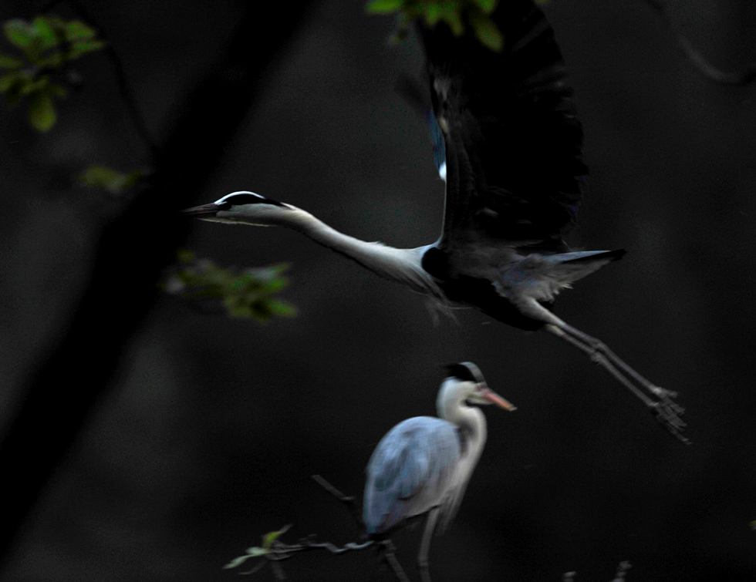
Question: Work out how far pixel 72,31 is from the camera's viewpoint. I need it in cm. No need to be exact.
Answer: Somewhere near 221 cm.

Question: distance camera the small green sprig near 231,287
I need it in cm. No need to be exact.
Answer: About 240 cm from the camera.

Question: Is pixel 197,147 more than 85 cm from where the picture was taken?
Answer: yep

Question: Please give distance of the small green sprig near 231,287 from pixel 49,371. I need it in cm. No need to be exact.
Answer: Best guess: 85 cm.

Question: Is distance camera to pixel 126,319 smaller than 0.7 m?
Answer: nope

